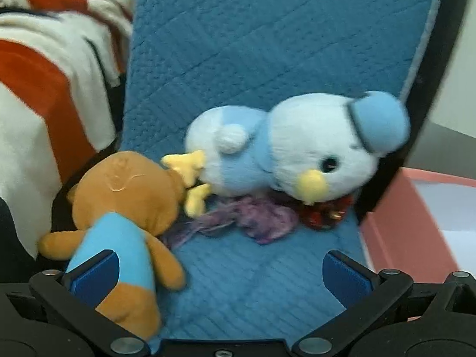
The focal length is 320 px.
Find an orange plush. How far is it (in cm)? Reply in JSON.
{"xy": [127, 199], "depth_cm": 29.7}
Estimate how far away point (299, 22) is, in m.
0.329
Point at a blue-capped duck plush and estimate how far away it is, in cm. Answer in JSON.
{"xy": [316, 147], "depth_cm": 30.0}
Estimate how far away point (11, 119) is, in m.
0.248
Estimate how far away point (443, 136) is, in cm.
39.8
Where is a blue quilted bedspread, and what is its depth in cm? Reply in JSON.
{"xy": [263, 3], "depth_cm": 32.1}
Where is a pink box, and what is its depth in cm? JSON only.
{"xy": [433, 225], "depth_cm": 28.9}
